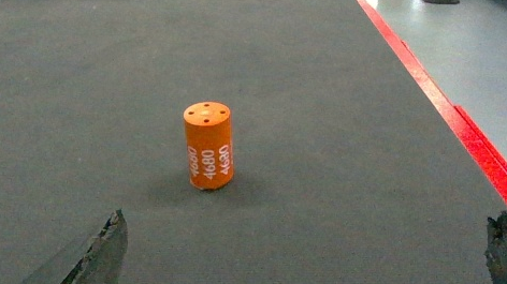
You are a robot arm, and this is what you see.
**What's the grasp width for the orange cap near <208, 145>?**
4.3 cm.

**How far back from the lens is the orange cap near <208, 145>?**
39.9 cm.

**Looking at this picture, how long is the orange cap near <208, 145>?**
8.7 cm.

